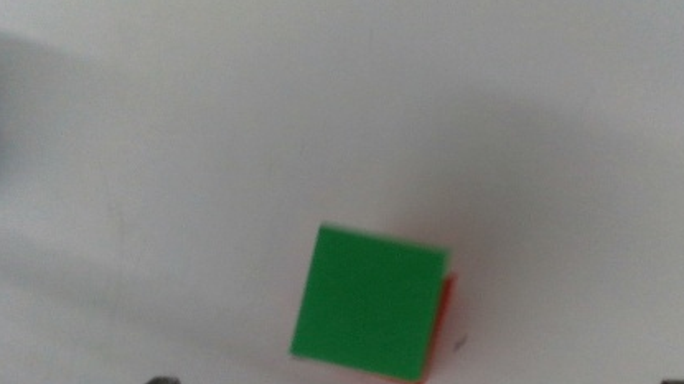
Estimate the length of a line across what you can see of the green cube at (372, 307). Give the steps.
Real size ~ 4.7 cm
Opposite edges: (357, 369), (390, 238)
Apparent size = sqrt((390 - 357)**2 + (369 - 238)**2) = 135 px
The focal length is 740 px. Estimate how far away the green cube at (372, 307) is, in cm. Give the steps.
Distance from the camera = focal length * real size / apparent size = 740 * 4.7 / 135 = 25.8 cm
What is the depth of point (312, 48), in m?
0.387
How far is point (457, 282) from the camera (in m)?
0.363
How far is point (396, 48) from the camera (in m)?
0.383
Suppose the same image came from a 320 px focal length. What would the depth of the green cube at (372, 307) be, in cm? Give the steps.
Distance from the camera = focal length * real size / apparent size = 320 * 4.7 / 135 = 11.1 cm
